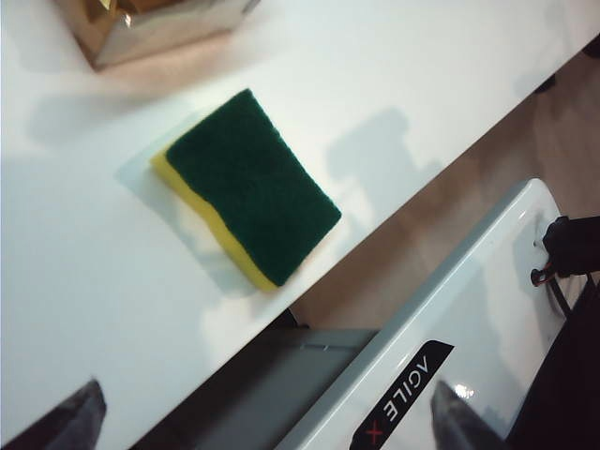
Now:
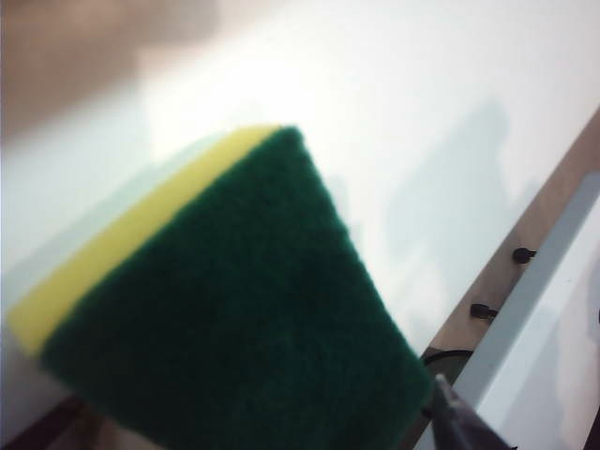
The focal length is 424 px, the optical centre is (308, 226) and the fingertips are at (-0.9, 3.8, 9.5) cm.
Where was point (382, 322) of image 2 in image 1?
[306, 179]
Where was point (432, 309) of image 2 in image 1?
[364, 215]
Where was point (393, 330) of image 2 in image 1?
[312, 183]
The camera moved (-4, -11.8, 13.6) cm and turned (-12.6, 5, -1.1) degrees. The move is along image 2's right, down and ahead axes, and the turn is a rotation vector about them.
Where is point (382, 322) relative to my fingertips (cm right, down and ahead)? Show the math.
Match in image 1: (306, 179)
Lens distortion: small
With the camera's turn undone = (306, 179) rotated by (12.6, -5, 1.1) degrees = (270, 80)
Parallax in y = 80 - 322 = -242 px
Pixels from centre = 80 - 226 = -146 px
Depth = (focal length × move down - pixels from centre × move ahead) / parallax = (424 × (-11.8) - (-146) × 13.6) / (-242) = (-5003.2 - (-1985.6)) / (-242) = -3017.6 / (-242) = 12.5 cm
Right of the camera = (x - centre x) × depth / focal length = (382 - 308) × 12.5 / 424 = 2.2 cm
Down from the camera = (y - centre y) × depth / focal length = (322 - 226) × 12.5 / 424 = 2.8 cm
Offset = (right, down, depth) - fingertips = (2.2, 2.8, 12.5) - (-0.9, 3.8, 9.5) = (3.1, -1.0, 3.0) cm
If I closed now, would that point be between the fingertips? no
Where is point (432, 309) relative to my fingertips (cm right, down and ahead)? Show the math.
Match in image 1: (364, 215)
Lens distortion: small
With the camera's turn undone = (364, 215) rotated by (12.6, -5, 1.1) degrees = (329, 121)
Parallax in y = 121 - 309 = -188 px
Pixels from centre = 121 - 226 = -105 px
Depth = (focal length × move down - pixels from centre × move ahead) / parallax = (424 × (-11.8) - (-105) × 13.6) / (-188) = (-5003.2 - (-1428)) / (-188) = -3575.2 / (-188) = 19.0 cm
Right of the camera = (x - centre x) × depth / focal length = (432 - 308) × 19.0 / 424 = 5.6 cm
Down from the camera = (y - centre y) × depth / focal length = (309 - 226) × 19.0 / 424 = 3.7 cm
Offset = (right, down, depth) - fingertips = (5.6, 3.7, 19.0) - (-0.9, 3.8, 9.5) = (6.5, -0.1, 9.5) cm
If I closed now, would that point be between the fingertips? no
